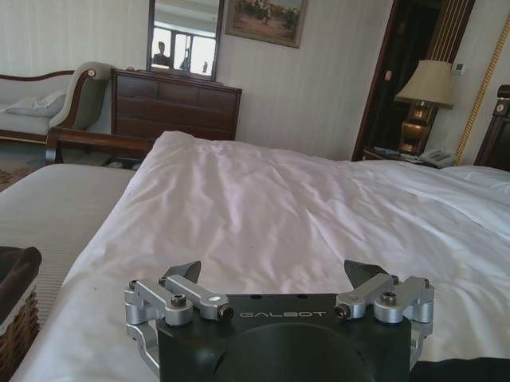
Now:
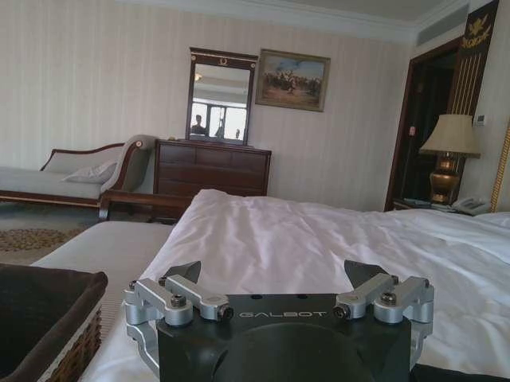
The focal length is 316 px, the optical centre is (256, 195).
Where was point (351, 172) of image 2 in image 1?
[323, 116]
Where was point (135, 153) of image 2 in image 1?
[88, 83]
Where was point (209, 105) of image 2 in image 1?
[173, 31]
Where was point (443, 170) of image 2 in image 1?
[415, 120]
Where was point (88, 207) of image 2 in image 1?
[34, 143]
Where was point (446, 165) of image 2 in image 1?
[419, 114]
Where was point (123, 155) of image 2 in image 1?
[74, 86]
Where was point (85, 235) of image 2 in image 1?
[29, 180]
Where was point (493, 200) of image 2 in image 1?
[458, 152]
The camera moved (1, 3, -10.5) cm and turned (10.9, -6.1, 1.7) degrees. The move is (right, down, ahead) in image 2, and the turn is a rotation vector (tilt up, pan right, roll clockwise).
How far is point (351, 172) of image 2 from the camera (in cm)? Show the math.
Same point in image 1: (323, 116)
Lens distortion: small
Without the rotation = (323, 116) rotated by (-10.9, 6.1, -1.7) degrees = (355, 174)
Disparity in x = 355 - 351 = 4 px, too small to triangulate
Depth ≈ 381.8 cm
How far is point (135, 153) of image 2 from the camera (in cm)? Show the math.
Same point in image 1: (88, 83)
Lens distortion: small
Without the rotation = (88, 83) rotated by (-10.9, 6.1, -1.7) degrees = (133, 155)
Disparity in x = 133 - 135 = -2 px, too small to triangulate
Depth ≈ 291.0 cm
